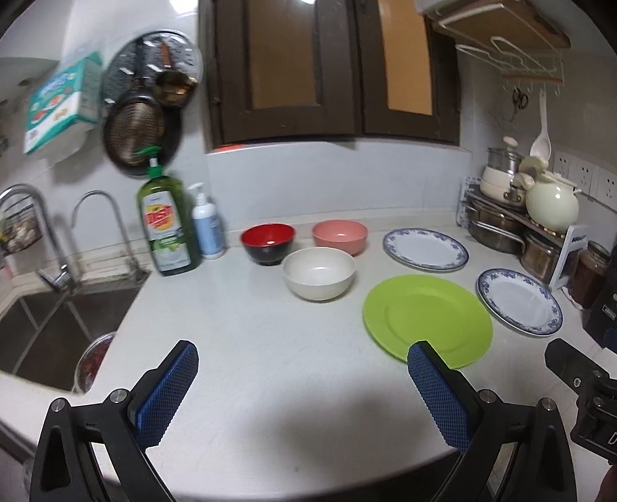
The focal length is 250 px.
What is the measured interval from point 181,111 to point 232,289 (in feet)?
1.341

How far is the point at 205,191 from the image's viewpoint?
1.805 ft

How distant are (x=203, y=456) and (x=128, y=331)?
273 millimetres

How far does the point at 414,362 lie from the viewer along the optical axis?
0.327ft

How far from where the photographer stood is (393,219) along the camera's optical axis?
0.650 m

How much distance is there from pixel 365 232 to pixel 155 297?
460 millimetres

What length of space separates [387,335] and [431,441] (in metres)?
0.156

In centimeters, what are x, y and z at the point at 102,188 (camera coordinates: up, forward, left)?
(17.4, 47.6, 52.4)

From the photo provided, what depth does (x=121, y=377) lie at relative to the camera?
25.5cm

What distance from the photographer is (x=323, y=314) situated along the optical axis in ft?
1.246

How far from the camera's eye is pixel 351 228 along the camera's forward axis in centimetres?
58.1

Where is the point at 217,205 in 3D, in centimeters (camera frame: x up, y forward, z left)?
(11.2, 57.1, 21.5)

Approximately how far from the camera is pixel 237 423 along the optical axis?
218 mm

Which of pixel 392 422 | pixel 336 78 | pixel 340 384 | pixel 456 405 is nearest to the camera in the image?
pixel 456 405

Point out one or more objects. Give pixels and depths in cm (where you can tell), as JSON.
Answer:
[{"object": "green plate", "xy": [427, 319], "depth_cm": 34.3}, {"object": "cream bowl", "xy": [319, 272], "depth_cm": 46.4}, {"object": "white pump bottle", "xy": [207, 225], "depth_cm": 51.8}, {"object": "green dish soap bottle", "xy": [166, 224], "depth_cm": 45.1}, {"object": "red-and-black bowl", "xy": [267, 242]}, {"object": "white counter", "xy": [232, 327], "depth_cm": 35.9}]

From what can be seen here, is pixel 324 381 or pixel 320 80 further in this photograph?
pixel 320 80

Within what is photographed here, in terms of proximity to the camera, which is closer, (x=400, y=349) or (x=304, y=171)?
(x=400, y=349)

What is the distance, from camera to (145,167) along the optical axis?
1.527ft
